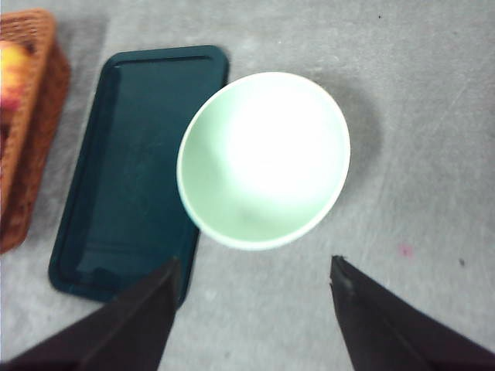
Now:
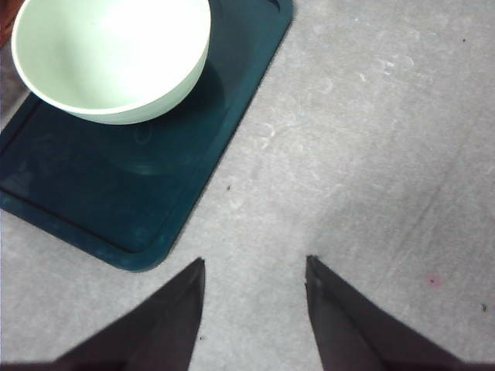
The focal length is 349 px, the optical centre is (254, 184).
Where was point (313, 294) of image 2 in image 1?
on the gripper
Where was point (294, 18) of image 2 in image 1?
[230, 64]
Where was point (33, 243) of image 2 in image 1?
hidden
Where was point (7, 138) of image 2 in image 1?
[60, 241]
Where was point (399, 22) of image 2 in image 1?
[317, 27]
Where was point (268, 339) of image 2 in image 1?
[278, 340]
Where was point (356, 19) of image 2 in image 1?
[280, 42]
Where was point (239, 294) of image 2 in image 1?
[246, 309]
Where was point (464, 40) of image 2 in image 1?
[381, 16]
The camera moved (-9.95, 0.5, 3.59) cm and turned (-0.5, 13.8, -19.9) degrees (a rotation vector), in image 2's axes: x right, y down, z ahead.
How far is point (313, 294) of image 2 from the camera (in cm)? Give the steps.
In image 1: it moves with the camera, so can't triangulate
Depth by eye ≈ 10.9 cm
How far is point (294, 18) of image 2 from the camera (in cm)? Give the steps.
In image 1: (230, 64)
Lens distortion: small
Without the rotation = (230, 64) rotated by (0.5, -13.8, 19.9) degrees = (189, 41)
Disparity in x = 189 − 294 = -105 px
Pixels from centre = 189 − 254 = -65 px
Depth = (focal length × move right − pixels from centre × move ahead) / disparity = (349 × (-9.95) − (-65) × 3.59) / (-105) = (-3472.55 − (-233.35)) / (-105) = -3239.2 / (-105) = 30.8 cm
